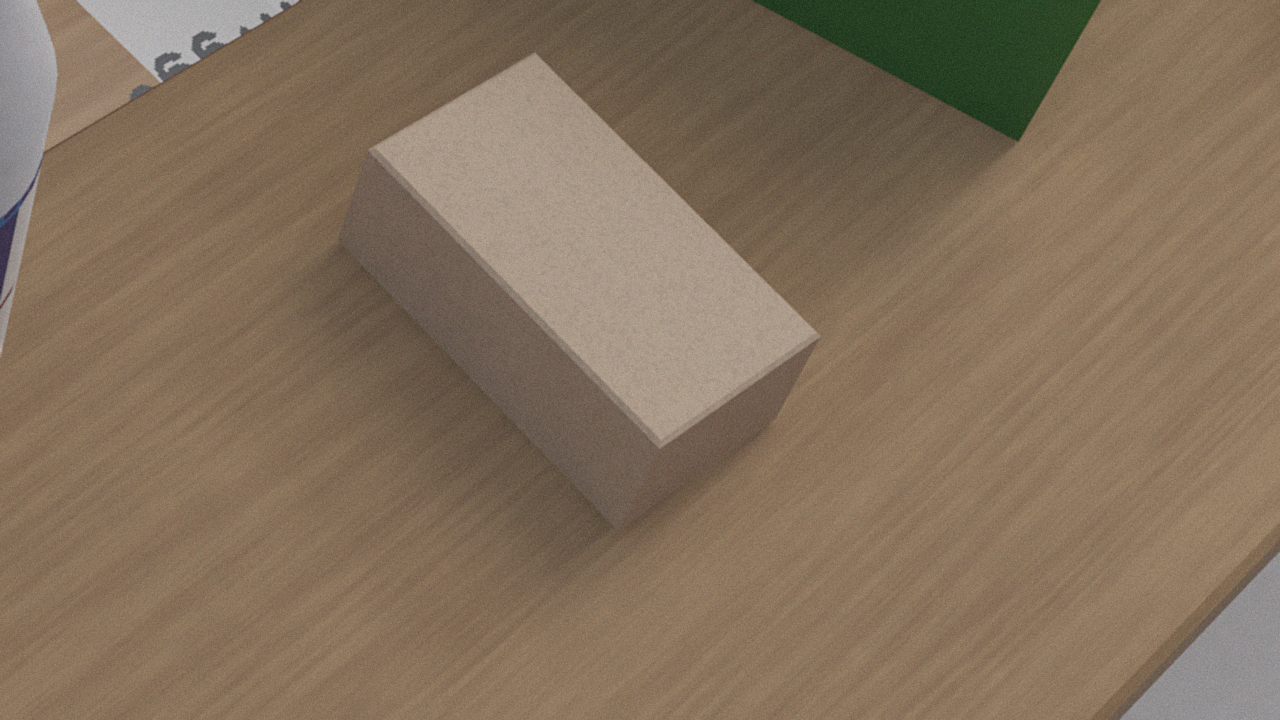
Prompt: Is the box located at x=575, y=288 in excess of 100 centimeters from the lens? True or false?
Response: false

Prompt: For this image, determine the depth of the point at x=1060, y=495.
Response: Judging by eye, the point at x=1060, y=495 is 56.9 centimeters from the camera.

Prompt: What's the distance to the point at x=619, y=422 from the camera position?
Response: In this image, the depth of the point at x=619, y=422 is roughly 52.4 centimeters.

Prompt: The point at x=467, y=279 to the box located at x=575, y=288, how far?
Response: The Euclidean distance from the point at x=467, y=279 to the box located at x=575, y=288 measures 1.8 centimeters.

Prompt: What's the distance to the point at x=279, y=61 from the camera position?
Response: In this image, the depth of the point at x=279, y=61 is roughly 57.6 centimeters.

